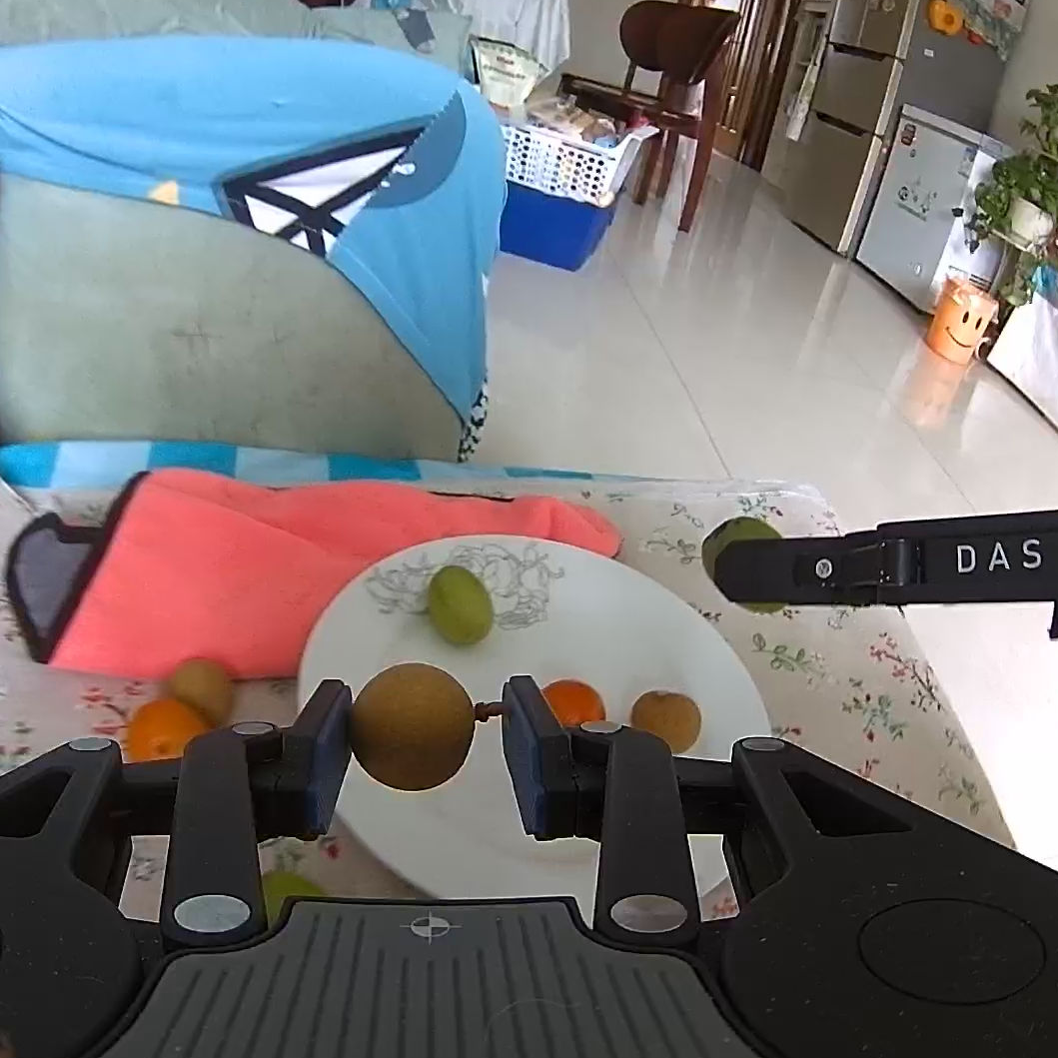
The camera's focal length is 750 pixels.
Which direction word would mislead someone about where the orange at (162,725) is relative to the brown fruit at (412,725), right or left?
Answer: Right.
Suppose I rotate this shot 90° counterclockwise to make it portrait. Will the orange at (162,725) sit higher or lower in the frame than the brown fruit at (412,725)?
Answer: Lower.
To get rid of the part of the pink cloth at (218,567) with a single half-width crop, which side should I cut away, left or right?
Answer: Left.
